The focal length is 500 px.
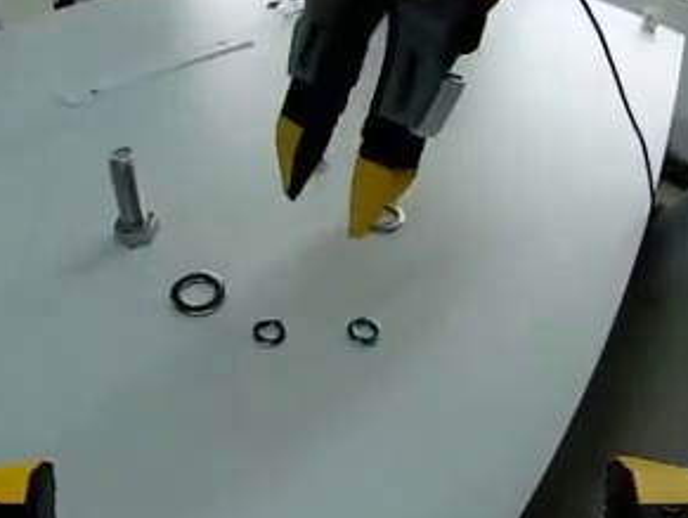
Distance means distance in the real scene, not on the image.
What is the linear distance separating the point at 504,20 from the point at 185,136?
2.809 ft

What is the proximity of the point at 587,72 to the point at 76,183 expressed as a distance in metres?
0.816

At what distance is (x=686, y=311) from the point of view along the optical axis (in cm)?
30.0

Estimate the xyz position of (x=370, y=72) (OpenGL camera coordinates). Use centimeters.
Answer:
(3.6, 24.4, -62.3)

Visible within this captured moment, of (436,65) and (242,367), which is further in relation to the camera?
(242,367)

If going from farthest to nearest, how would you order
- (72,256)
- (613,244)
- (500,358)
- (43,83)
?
1. (43,83)
2. (613,244)
3. (72,256)
4. (500,358)

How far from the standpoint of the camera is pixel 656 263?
36.6 centimetres

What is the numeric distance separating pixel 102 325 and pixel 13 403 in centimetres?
7.3

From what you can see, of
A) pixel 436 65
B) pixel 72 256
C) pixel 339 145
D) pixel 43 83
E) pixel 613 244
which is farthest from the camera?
pixel 43 83

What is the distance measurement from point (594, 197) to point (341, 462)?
355 millimetres

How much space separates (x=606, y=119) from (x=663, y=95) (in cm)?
27.7

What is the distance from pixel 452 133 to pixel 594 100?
32.4cm

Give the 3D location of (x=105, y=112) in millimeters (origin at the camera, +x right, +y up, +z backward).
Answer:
(-259, 160, -484)

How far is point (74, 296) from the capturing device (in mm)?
283

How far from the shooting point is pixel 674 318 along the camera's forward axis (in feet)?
1.001

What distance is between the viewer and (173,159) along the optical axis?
1.359 ft

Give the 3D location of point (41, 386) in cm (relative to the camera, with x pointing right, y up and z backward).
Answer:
(-16.4, -7.1, -23.1)

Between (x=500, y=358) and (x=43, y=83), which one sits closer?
(x=500, y=358)

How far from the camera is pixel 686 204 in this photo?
1.239ft

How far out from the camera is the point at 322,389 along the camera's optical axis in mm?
255

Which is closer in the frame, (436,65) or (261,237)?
(436,65)

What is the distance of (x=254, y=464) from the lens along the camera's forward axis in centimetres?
21.8

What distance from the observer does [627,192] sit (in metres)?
0.453
